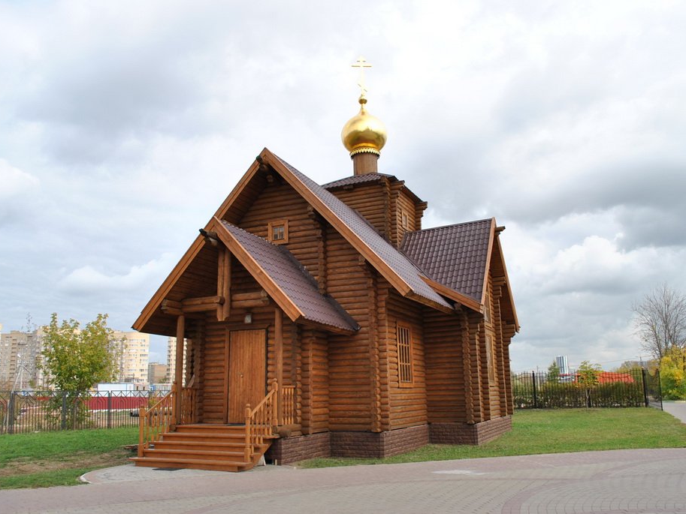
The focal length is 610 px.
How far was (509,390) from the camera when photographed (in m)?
20.0

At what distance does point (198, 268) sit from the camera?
41.9 ft

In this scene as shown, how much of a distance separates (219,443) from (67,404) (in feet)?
42.6

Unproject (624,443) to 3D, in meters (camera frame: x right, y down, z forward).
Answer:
(6.06, 4.01, 13.18)

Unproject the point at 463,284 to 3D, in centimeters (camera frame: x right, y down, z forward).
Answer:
(300, 68, 1526)

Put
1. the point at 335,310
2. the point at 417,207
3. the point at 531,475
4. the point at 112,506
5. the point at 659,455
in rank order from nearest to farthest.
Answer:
the point at 112,506 → the point at 531,475 → the point at 659,455 → the point at 335,310 → the point at 417,207

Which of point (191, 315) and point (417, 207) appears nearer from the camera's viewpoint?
point (191, 315)

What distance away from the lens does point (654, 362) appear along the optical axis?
3963 centimetres

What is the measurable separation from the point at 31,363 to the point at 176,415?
40.8m

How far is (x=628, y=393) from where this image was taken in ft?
90.8

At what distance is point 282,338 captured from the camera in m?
12.4

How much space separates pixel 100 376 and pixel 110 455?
10548 mm

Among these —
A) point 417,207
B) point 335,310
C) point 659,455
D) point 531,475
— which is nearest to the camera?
point 531,475

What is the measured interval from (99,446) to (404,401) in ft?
24.9

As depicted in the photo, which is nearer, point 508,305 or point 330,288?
point 330,288

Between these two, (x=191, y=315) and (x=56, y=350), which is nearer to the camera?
(x=191, y=315)

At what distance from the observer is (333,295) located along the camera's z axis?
13.7m

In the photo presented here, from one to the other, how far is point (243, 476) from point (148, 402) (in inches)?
654

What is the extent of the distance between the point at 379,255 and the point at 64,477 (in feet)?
22.9

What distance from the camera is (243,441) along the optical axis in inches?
442

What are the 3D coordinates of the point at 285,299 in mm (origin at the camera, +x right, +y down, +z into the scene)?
(-1047, 772, 11178)

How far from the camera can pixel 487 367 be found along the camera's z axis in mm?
15401

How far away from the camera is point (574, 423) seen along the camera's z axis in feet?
63.0
